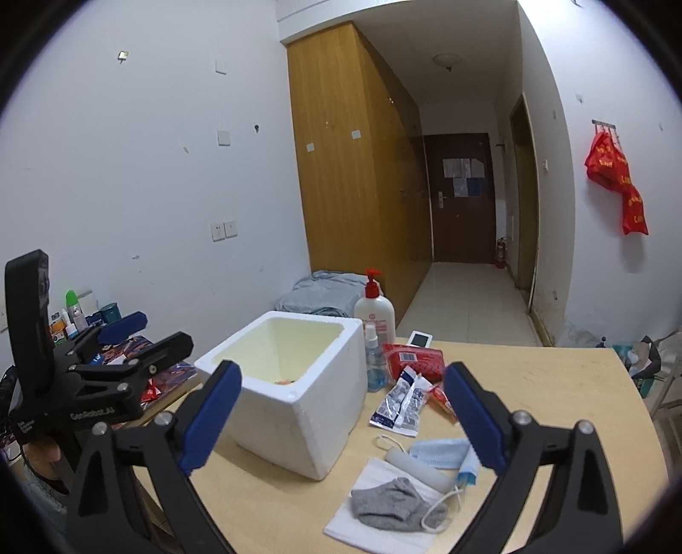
The surface at (480, 91) and the surface at (463, 164) are 121.6 cm apart.
Of the surface at (463, 164) and the surface at (184, 411), the more remote from the camera is the surface at (463, 164).
Behind the surface at (197, 289), at a greater camera distance, sits the surface at (480, 91), by 124.3 cm.
The surface at (228, 448) is at a depth of 33.3 cm.
The picture puts the surface at (238, 199) at a depth of 133.2 cm.
The surface at (171, 445) sits 6.1 cm from the camera.
